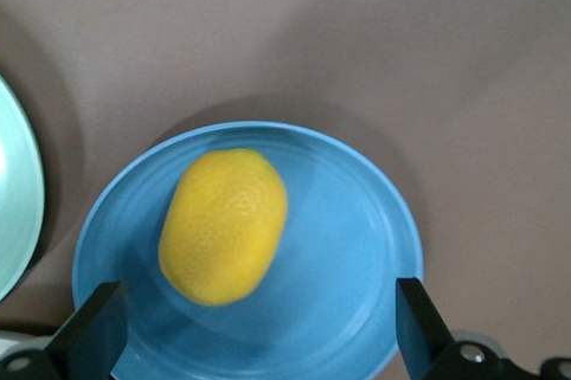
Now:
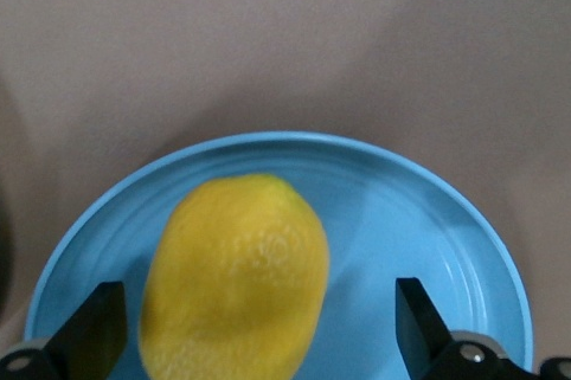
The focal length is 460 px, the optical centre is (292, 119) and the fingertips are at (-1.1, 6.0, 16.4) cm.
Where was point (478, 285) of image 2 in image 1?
[390, 233]
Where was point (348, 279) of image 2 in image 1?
[301, 225]
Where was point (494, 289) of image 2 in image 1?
[400, 235]
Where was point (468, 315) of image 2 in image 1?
[383, 255]
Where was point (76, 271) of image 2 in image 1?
[109, 214]
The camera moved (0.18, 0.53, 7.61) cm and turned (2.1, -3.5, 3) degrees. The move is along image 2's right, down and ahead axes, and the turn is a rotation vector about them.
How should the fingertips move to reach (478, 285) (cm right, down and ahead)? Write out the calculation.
Same point in image 1: (390, 233)
Lens distortion: small
With the camera's turn undone = (390, 233) rotated by (-2.1, 3.5, -3) degrees = (427, 247)
Disparity in x = 427 - 478 = -51 px
Pixels from centre = 427 - 292 = 135 px
Depth = (focal length * move right - pixels from centre * move ahead) / disparity = (460 * 0.18 - 135 * 7.61) / (-51) = (82.8 - 1027.35) / (-51) = -944.55 / (-51) = 18.5 cm
Right of the camera = (x - centre x) * depth / focal length = (478 - 292) * 18.5 / 460 = 7.5 cm
Down from the camera = (y - centre y) * depth / focal length = (285 - 119) * 18.5 / 460 = 6.7 cm
From the fingertips = (right, down, depth) - fingertips = (7.5, 6.7, 18.5) - (-1.1, 6.0, 16.4) = (8.6, 0.7, 2.1) cm
Would closing now pinch that exact spot? no
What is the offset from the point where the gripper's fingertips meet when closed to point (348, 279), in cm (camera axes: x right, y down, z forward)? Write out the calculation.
Same point in image 1: (301, 225)
Lens distortion: small
With the camera's turn undone = (301, 225) rotated by (-2.1, 3.5, -3) degrees = (335, 242)
Disparity in y = 242 - 279 = -37 px
Pixels from centre = 242 - 119 = 123 px
Depth = (focal length * move down - pixels from centre * move ahead) / disparity = (460 * 0.53 - 123 * 7.61) / (-37) = (243.8 - 936.03) / (-37) = -692.23 / (-37) = 18.7 cm
Right of the camera = (x - centre x) * depth / focal length = (348 - 292) * 18.7 / 460 = 2.3 cm
Down from the camera = (y - centre y) * depth / focal length = (279 - 119) * 18.7 / 460 = 6.5 cm
From the fingertips = (right, down, depth) - fingertips = (2.3, 6.5, 18.7) - (-1.1, 6.0, 16.4) = (3.4, 0.5, 2.3) cm
Would closing now pinch that exact spot? no
